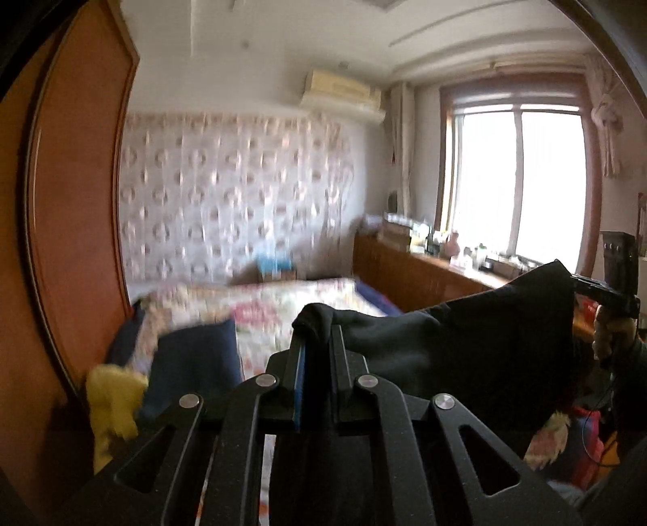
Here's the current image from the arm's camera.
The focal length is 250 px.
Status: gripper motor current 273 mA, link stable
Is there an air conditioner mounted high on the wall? Yes, there is.
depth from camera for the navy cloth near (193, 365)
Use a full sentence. The navy cloth near (193, 365) appears at a camera distance of 0.37 meters.
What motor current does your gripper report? My gripper motor current is 273 mA.
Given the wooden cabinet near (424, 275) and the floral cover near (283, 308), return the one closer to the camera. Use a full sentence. Checking the wooden cabinet near (424, 275) against the floral cover near (283, 308), the one with less depth is the floral cover.
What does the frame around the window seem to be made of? Brown wood
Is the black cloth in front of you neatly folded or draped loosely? Draped loosely
